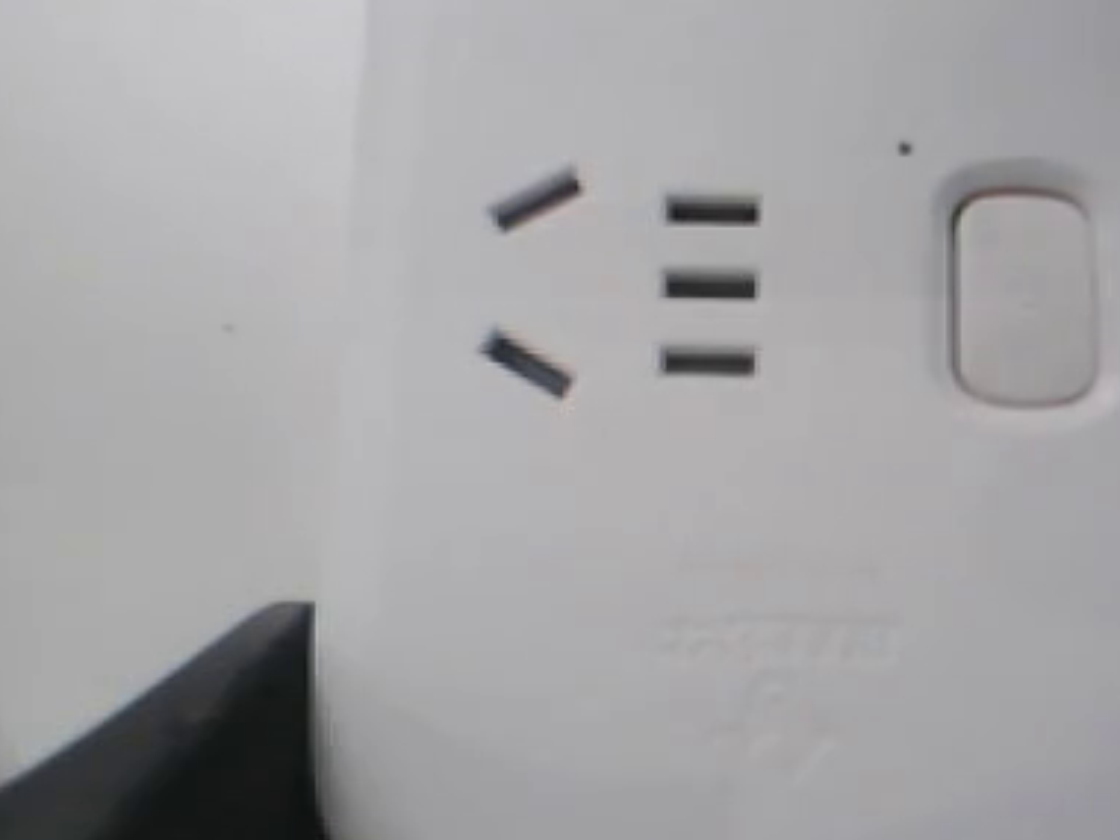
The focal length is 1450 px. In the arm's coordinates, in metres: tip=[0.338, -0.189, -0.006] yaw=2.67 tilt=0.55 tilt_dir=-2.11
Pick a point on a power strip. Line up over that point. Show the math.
Power strip: at (764, 470)
Where the gripper would land: (778, 760)
Gap right in the image ≈ -0.002 m
Gap up in the image ≈ 0.023 m
Image right, in the arm's axes = (cos(yaw), sin(yaw)) = (cos(2.67), sin(2.67)) = (-0.891, 0.454)
Image up, in the arm's axes = (-sin(yaw), cos(yaw)) = (-0.454, -0.891)
Move = gap right × image right + gap up × image up = -0.002 × (-0.891, 0.454) + 0.023 × (-0.454, -0.891) = (-0.009, -0.021) m
New position = tip + move = (0.338, -0.189) + (-0.009, -0.021) = (0.329, -0.210) m
Length of the move = √((-0.009)² + (-0.021)²) = 0.023 m
Lined up before moving (within 0.02 m)? 0.023 ≥ 0.02, so no
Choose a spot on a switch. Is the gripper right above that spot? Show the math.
Switch: at (1024, 296)
Where the gripper would land: (778, 760)
Gap right in the image ≈ 0.018 m
Gap up in the image ≈ 0.036 m
Image right, in the arm's axes = (cos(yaw), sin(yaw)) = (cos(2.67), sin(2.67)) = (-0.891, 0.454)
Image up, in the arm's axes = (-sin(yaw), cos(yaw)) = (-0.454, -0.891)
Move = gap right × image right + gap up × image up = 0.018 × (-0.891, 0.454) + 0.036 × (-0.454, -0.891) = (-0.032, -0.024) m
New position = tip + move = (0.338, -0.189) + (-0.032, -0.024) = (0.306, -0.213) m
Length of the move = √((-0.032)² + (-0.024)²) = 0.040 m
Lined up (within 0.02 m)? 0.040 ≥ 0.02, so no
